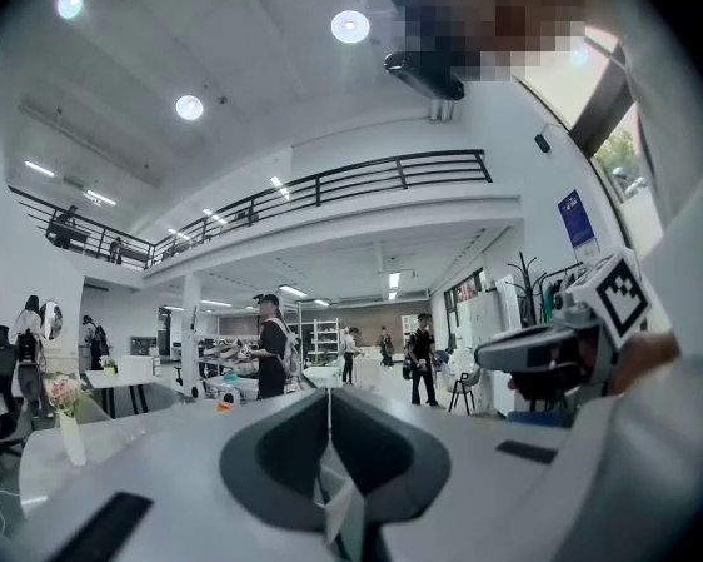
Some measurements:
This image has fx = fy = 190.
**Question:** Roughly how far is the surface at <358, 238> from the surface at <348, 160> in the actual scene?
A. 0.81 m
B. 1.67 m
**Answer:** B

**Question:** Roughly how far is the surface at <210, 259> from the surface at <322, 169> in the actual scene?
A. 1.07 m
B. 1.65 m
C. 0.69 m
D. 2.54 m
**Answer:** D

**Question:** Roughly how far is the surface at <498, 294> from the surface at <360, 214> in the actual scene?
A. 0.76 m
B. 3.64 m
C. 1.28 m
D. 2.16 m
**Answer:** D

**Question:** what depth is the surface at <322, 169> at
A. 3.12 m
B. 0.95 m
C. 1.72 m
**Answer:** A

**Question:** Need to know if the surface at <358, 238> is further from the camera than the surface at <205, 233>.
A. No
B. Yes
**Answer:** A

